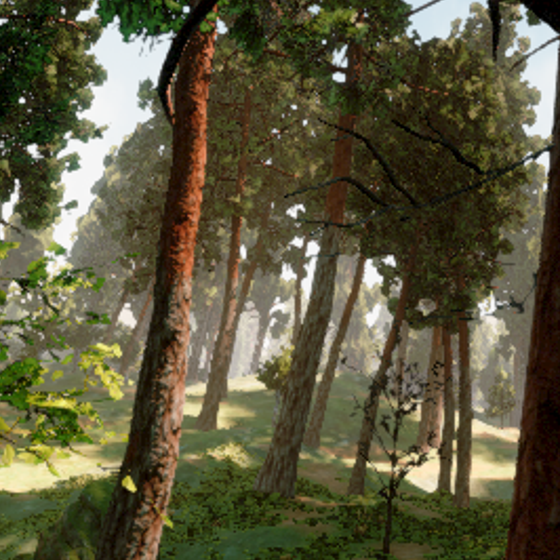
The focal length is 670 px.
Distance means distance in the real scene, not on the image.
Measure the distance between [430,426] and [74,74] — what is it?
1527 inches

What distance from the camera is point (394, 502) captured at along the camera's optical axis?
27148 millimetres

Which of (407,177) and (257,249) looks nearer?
(407,177)

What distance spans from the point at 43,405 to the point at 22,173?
2750cm

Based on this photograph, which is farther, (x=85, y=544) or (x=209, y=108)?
(x=209, y=108)

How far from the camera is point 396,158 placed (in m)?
35.1

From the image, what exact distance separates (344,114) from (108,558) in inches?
767

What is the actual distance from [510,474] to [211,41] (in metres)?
41.5

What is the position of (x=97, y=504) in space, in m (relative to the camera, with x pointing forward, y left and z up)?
(22.53, 5.18, -6.17)

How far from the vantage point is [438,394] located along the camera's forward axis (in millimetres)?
58019

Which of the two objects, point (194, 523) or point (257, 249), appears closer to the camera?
point (194, 523)

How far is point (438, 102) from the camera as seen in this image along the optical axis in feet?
111

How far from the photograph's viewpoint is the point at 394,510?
83.9ft

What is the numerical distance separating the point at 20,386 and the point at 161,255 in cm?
373

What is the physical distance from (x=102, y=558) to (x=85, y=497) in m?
10.8

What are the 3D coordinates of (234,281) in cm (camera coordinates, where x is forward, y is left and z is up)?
(5217, 315, 46)

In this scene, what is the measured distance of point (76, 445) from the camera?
4690 centimetres

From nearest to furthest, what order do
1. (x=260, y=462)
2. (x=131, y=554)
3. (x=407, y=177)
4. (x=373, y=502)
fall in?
(x=131, y=554) < (x=373, y=502) < (x=407, y=177) < (x=260, y=462)

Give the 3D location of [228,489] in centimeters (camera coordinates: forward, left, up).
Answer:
(3311, 204, -870)

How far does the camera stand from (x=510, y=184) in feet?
113

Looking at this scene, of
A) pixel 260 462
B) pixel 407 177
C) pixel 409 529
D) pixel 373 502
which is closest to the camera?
pixel 409 529

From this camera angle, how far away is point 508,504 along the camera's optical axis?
33.0 m

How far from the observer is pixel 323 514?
25.6m
